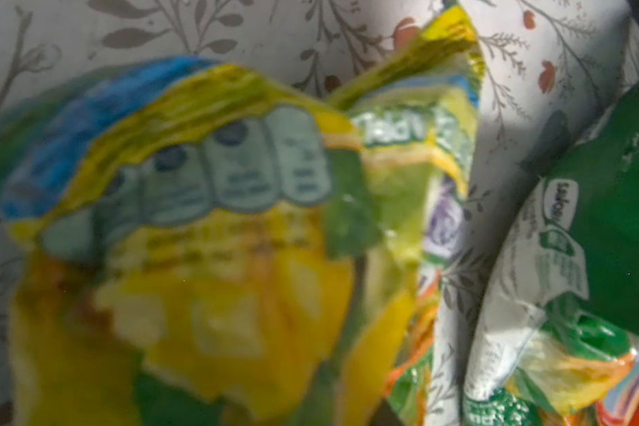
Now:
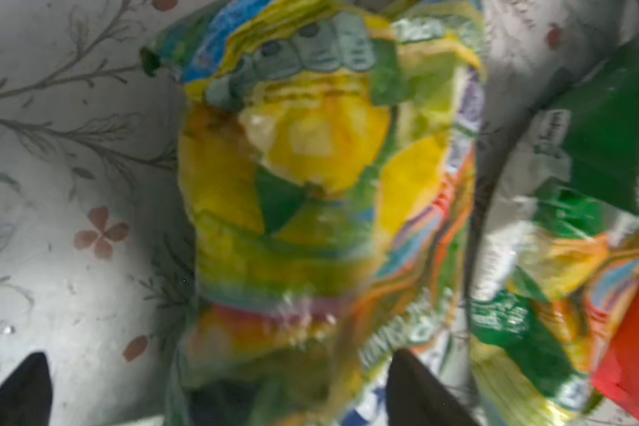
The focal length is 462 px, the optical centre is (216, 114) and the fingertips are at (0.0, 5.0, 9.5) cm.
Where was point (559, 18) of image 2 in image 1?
[553, 56]
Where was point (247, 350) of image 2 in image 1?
out of view
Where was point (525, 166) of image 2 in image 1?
[531, 261]
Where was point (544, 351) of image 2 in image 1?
out of view
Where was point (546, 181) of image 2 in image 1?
[559, 295]
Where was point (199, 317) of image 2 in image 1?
out of view
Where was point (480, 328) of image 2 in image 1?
out of view
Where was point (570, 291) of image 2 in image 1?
[583, 406]
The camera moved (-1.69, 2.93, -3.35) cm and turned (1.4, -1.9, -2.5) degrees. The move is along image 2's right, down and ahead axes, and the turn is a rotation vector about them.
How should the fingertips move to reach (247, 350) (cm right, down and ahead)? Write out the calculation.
In image 1: out of view, so can't triangulate
Depth ≈ 9.4 cm
Right of the camera ≈ 0.6 cm
Down from the camera ≈ 4.5 cm
Offset = (right, down, depth) - fingertips = (0.6, 4.5, 9.4) - (0.0, 5.0, 9.5) = (0.6, -0.5, -0.1) cm
Between the fingers? yes
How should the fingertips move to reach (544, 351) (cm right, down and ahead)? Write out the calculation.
In image 1: out of view, so can't triangulate
Depth ≈ 17.7 cm
Right of the camera ≈ 12.6 cm
Down from the camera ≈ 8.5 cm
Offset = (right, down, depth) - fingertips = (12.6, 8.5, 17.7) - (0.0, 5.0, 9.5) = (12.6, 3.5, 8.2) cm
Between the fingers? no
